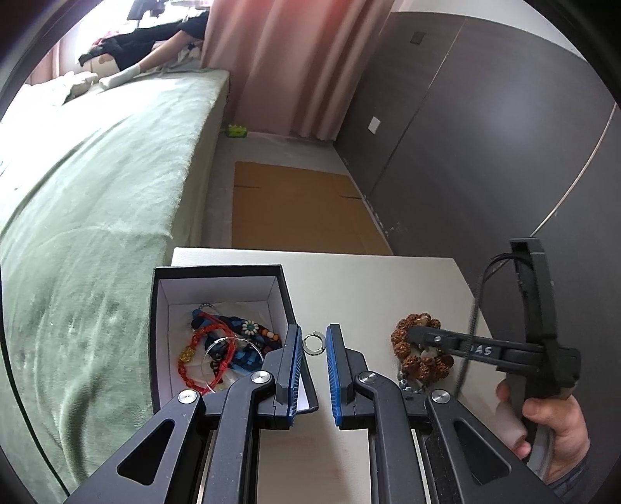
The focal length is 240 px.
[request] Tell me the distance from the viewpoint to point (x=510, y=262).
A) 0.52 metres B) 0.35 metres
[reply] A
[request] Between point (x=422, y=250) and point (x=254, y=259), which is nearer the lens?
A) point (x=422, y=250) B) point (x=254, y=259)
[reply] B
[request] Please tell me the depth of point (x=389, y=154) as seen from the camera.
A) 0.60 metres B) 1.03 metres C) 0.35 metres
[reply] B
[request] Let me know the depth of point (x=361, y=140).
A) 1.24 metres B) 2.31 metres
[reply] A
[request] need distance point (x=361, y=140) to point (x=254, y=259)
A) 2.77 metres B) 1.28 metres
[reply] B
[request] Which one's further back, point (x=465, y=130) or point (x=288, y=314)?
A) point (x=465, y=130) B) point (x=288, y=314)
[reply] A
